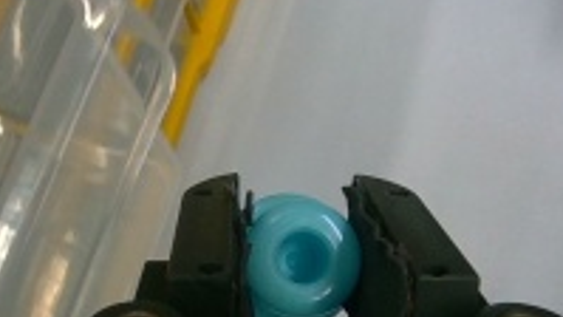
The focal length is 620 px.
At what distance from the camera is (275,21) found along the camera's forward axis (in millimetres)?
416

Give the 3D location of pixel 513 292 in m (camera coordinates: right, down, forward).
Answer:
(0.132, 0.077, 0.355)

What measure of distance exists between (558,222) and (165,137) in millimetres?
236

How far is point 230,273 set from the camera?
7.8 centimetres

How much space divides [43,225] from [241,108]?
0.584ft

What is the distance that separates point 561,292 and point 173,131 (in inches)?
9.58

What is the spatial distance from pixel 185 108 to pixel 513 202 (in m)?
0.204

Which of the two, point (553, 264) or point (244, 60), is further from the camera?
point (244, 60)

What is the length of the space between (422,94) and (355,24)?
6.5cm

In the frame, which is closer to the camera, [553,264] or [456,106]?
[553,264]

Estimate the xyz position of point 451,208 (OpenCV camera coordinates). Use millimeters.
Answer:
(100, 30, 372)

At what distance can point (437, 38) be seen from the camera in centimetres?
40.6

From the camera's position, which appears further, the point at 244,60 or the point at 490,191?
the point at 244,60

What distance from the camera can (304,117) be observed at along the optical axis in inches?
15.51

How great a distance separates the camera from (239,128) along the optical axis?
1.292 feet

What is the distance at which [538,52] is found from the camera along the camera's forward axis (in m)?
0.400

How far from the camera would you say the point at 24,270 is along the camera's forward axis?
9.41 inches

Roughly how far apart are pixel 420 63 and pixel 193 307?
348mm

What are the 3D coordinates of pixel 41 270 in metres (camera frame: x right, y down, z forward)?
(-0.102, 0.047, 0.251)

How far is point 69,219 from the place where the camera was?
262 mm

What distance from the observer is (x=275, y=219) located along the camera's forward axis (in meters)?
0.097
